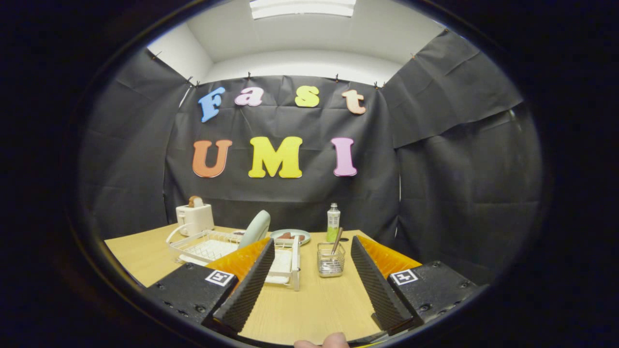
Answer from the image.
1. distance camera the dish rack
Answer in a sentence. Don't guess: give not visible if it isn't shown.
The scene depth at the dish rack is 44.0 centimeters.
2. Locate any basket and estimate the distance from the camera (centimeters). Don't guess: give not visible if it isn't shown.
<331, 261>, 37.0 centimeters
